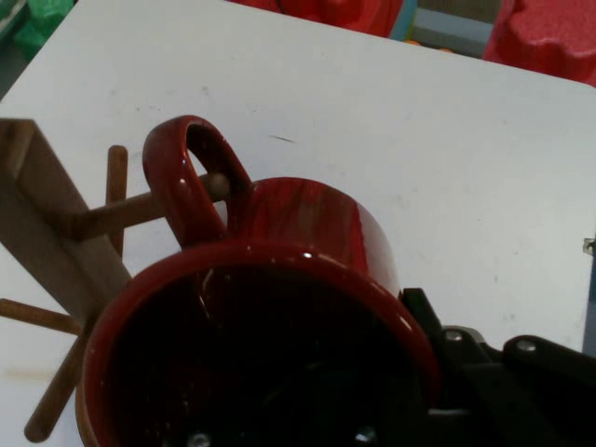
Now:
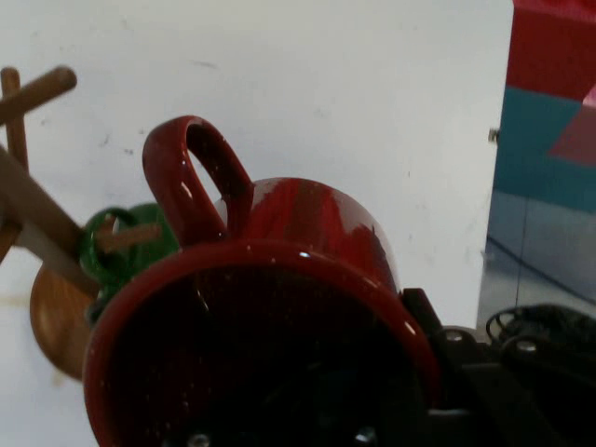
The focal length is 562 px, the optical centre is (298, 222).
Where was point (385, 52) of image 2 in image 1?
[470, 143]
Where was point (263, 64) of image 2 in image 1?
[341, 144]
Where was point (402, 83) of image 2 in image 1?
[488, 177]
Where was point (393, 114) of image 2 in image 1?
[478, 209]
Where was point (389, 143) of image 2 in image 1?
[473, 241]
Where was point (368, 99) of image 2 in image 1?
[451, 190]
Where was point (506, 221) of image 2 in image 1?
hidden
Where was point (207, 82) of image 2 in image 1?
[282, 157]
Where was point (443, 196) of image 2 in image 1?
[533, 307]
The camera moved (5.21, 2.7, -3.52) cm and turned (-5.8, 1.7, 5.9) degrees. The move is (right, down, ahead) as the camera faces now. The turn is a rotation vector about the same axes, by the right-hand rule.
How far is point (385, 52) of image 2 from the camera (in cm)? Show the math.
Match in image 1: (470, 143)
Lens distortion: small
Corrected for the turn = (470, 143) rotated by (5.8, -1.7, -5.9) degrees = (443, 68)
Parallax in x = 443 - 385 = 58 px
Pixels from centre = 443 - 298 = 145 px
Depth = (focal length * move right - pixels from centre * move ahead) / parallax = (562 * 5.21 - 145 * (-3.52)) / 58 = (2928.02 - (-510.4)) / 58 = 3438.42 / 58 = 59.3 cm
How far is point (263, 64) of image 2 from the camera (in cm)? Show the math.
Match in image 1: (341, 144)
Lens distortion: small
Corrected for the turn = (341, 144) rotated by (5.8, -1.7, -5.9) degrees = (314, 82)
Parallax in x = 314 - 263 = 51 px
Pixels from centre = 314 - 298 = 16 px
Depth = (focal length * move right - pixels from centre * move ahead) / parallax = (562 * 5.21 - 16 * (-3.52)) / 51 = (2928.02 - (-56.32)) / 51 = 2984.34 / 51 = 58.5 cm
